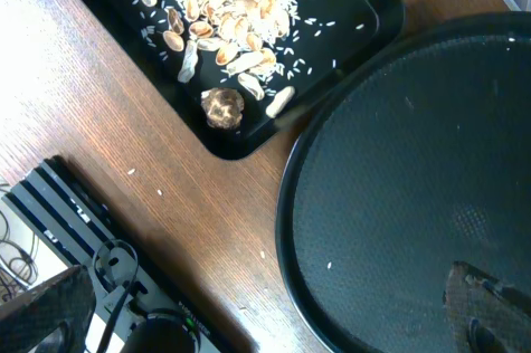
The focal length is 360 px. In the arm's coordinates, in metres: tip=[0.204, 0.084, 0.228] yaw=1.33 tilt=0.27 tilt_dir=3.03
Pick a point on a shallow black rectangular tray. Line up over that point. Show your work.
Shallow black rectangular tray: at (357, 1)
Where the gripper would land: (281, 143)
Gap right in the picture ~ 0.062 m
Gap up in the picture ~ 0.121 m
Picture right, in the arm's axes = (cos(yaw), sin(yaw)) = (cos(1.33), sin(1.33)) = (0.238, 0.971)
Picture up, in the arm's axes = (-sin(yaw), cos(yaw)) = (-0.971, 0.238)
Move = gap right * picture right + gap up * picture up = 0.062 * (0.238, 0.971) + 0.121 * (-0.971, 0.238) = (-0.103, 0.089) m
New position = tip + move = (0.204, 0.084) + (-0.103, 0.089) = (0.101, 0.173) m
Length of the move = sqrt((-0.103)**2 + 0.089**2) = 0.136 m
Lined up before the move (within 0.02 m)? 0.136 >= 0.02, so no
